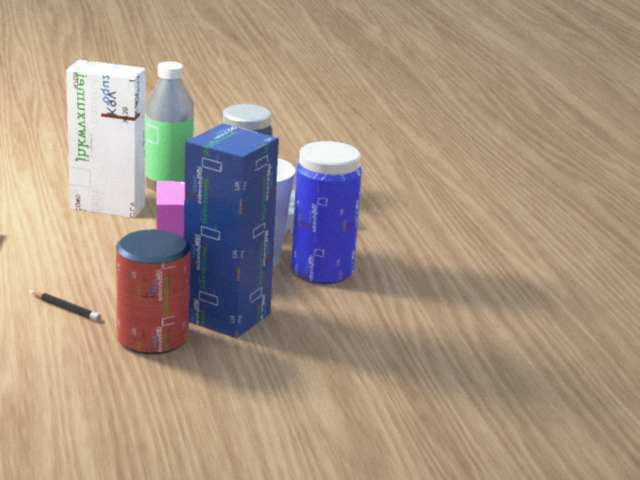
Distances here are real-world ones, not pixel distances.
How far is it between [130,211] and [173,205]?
206 mm

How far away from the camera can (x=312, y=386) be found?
1.286m

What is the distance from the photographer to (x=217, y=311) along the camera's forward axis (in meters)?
1.362

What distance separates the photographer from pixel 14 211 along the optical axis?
161.6 centimetres

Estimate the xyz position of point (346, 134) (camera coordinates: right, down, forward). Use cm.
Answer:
(3.9, -15.6, 193.0)

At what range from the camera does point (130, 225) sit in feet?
5.247

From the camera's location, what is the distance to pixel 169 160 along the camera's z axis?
167.5cm

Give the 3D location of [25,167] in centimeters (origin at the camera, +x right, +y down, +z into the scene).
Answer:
(-39.5, -9.7, 174.5)

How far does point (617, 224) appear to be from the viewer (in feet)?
5.543

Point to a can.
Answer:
(152, 291)

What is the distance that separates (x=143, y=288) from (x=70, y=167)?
374mm

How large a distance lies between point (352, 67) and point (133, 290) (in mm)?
1025

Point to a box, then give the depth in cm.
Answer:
[106, 138], 158.1 cm

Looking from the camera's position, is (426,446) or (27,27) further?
(27,27)

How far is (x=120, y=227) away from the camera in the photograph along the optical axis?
159.2 centimetres

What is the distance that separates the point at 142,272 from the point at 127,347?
0.092 metres

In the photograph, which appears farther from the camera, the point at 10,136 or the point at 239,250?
the point at 10,136

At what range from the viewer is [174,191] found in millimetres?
1456

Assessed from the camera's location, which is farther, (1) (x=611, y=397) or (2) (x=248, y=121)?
(2) (x=248, y=121)
